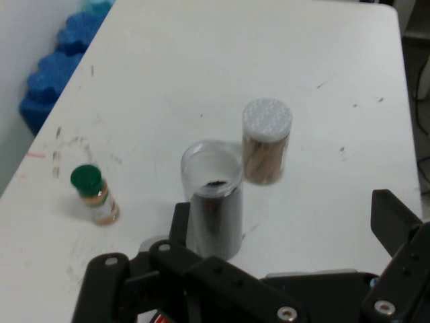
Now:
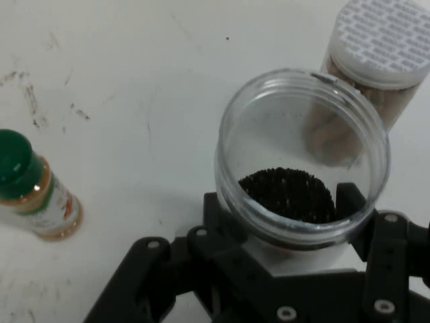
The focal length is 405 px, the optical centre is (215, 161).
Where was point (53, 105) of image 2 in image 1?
[101, 155]
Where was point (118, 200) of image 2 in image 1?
[138, 205]
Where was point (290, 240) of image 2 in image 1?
[206, 197]
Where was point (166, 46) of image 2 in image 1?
[165, 120]
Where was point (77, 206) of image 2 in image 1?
[117, 207]
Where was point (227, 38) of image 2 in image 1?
[201, 115]
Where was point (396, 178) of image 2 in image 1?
[291, 191]
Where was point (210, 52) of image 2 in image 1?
[191, 123]
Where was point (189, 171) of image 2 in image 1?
[177, 190]
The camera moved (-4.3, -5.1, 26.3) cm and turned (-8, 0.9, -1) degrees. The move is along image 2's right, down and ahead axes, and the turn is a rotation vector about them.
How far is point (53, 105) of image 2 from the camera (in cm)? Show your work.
Match in image 1: (101, 155)
Lens distortion: small
Without the rotation = (101, 155) rotated by (8, -0.9, 1) degrees = (93, 96)
Parallax in x = 93 − 53 = 40 px
Pixels from centre = 93 − 215 = -122 px
Depth = (focal length × move right − pixels from centre × move ahead) ÷ parallax = (405 × (-4.3) − (-122) × 26.3) ÷ 40 = (-1741.5 − (-3208.6)) ÷ 40 = 1467.1 ÷ 40 = 36.7 cm
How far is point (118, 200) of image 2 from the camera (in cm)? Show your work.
Match in image 1: (138, 205)
Lens distortion: small
Without the rotation = (138, 205) rotated by (8, -0.9, 1) degrees = (132, 147)
Parallax in y = 147 − 200 = -53 px
Pixels from centre = 147 − 161 = -14 px
Depth = (focal length × move down − pixels from centre × move ahead) ÷ parallax = (405 × (-5.1) − (-14) × 26.3) ÷ (-53) = (-2065.5 − (-368.2)) ÷ (-53) = -1697.3 ÷ (-53) = 32.0 cm
